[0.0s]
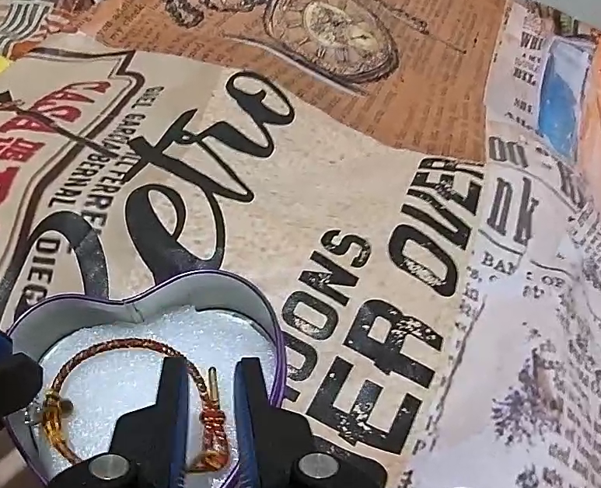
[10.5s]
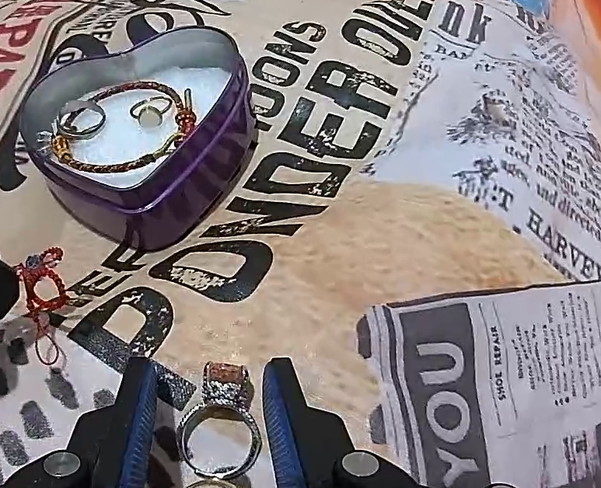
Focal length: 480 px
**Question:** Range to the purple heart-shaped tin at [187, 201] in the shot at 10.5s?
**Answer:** 0.174 m

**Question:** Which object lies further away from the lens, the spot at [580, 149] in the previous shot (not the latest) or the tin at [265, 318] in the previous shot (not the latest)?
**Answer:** the spot at [580, 149] in the previous shot (not the latest)

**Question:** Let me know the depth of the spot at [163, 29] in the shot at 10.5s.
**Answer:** 0.244 m

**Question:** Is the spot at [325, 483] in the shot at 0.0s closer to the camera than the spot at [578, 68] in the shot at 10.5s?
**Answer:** yes

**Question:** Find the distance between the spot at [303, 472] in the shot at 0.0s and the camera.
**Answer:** 0.078 m

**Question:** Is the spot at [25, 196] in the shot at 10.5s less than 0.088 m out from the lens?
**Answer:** no

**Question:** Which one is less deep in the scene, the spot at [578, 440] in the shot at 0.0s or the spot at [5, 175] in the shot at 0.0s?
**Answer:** the spot at [578, 440] in the shot at 0.0s

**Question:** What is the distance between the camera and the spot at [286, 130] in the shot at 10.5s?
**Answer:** 0.219 m

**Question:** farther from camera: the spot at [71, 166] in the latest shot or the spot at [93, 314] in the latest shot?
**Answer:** the spot at [71, 166] in the latest shot

